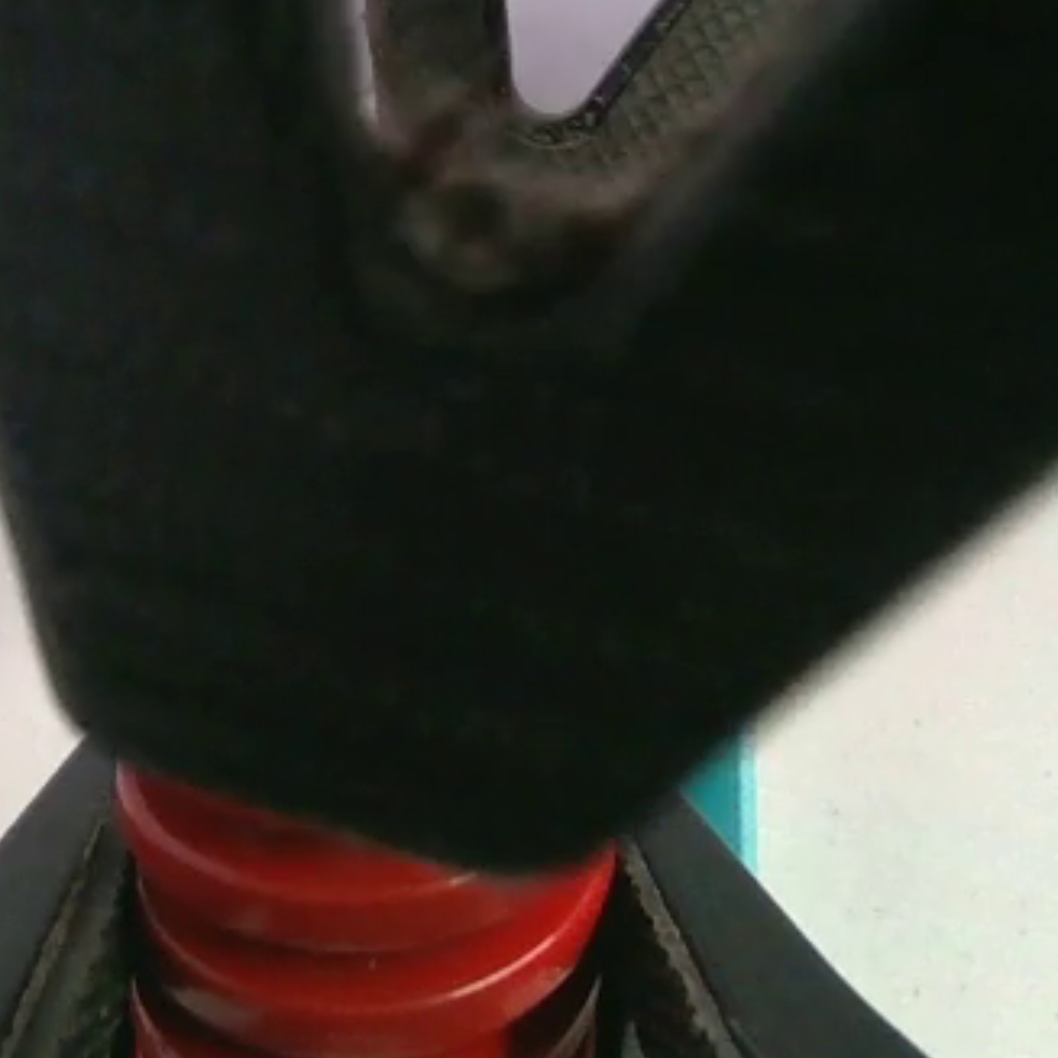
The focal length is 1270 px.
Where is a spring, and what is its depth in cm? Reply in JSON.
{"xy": [328, 978], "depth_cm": 7.4}
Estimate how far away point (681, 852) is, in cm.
7.2
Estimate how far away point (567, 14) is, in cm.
67.8
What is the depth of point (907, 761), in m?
0.340
